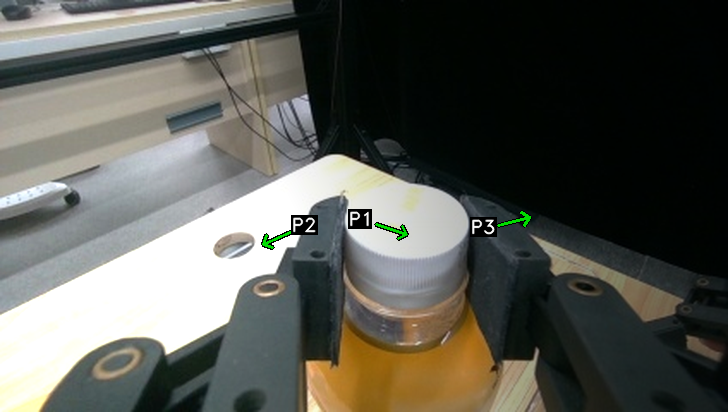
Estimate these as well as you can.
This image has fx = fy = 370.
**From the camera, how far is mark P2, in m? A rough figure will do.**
~0.5 m

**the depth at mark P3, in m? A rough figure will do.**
~1.3 m

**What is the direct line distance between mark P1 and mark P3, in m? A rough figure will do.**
~1.4 m

